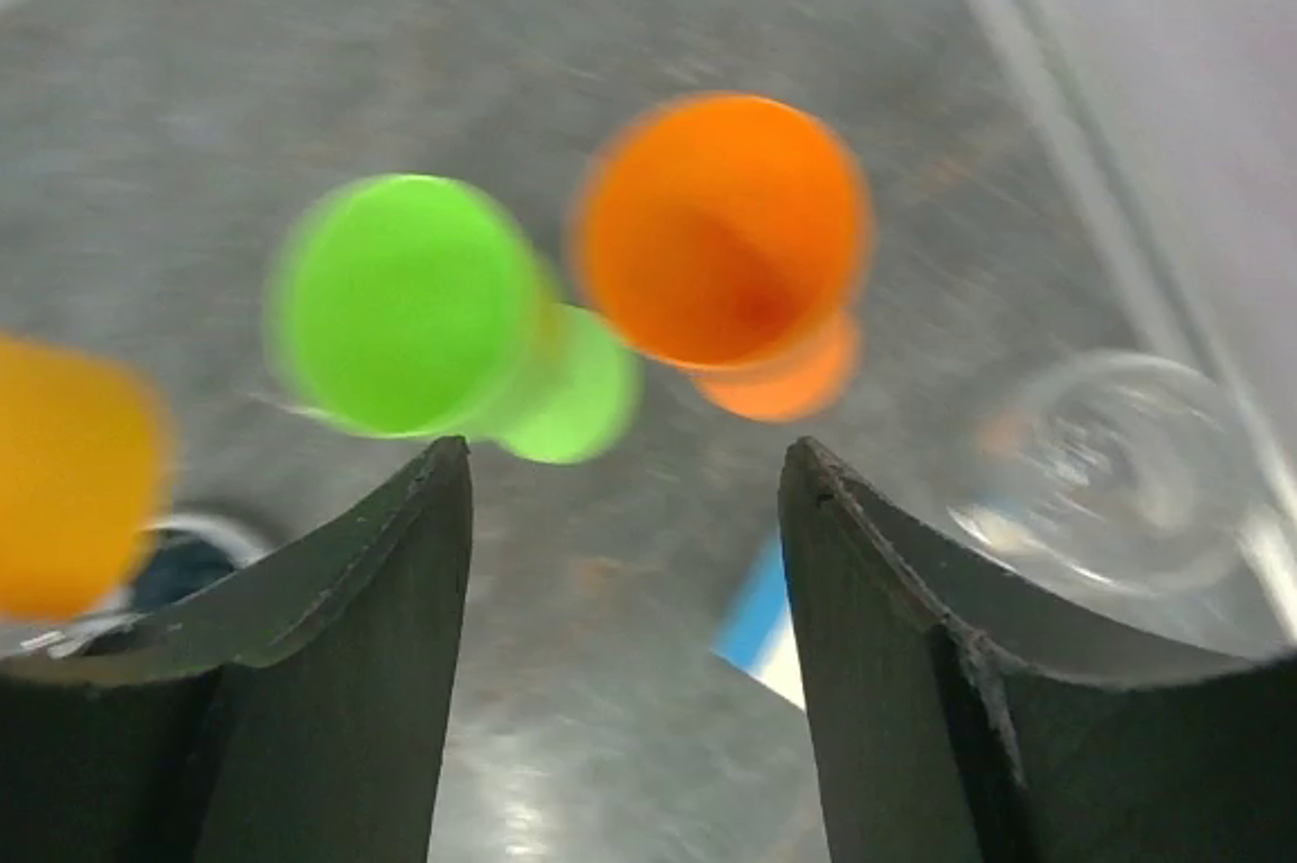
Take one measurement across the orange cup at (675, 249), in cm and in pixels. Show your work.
True size: about 8.5 cm
Edge pixels: (571, 240), (862, 267)
Size in the image = sqrt((862 - 571)^2 + (267 - 240)^2) = 292 px
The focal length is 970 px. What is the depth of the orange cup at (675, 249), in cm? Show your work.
Distance from the camera = focal length * true size / size in the image = 970 * 8.5 / 292 = 28.2 cm
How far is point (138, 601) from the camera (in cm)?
46.0
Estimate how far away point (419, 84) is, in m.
0.502
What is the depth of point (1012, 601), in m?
0.085
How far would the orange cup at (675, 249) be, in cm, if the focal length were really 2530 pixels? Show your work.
Distance from the camera = focal length * true size / size in the image = 2530 * 8.5 / 292 = 73.6 cm
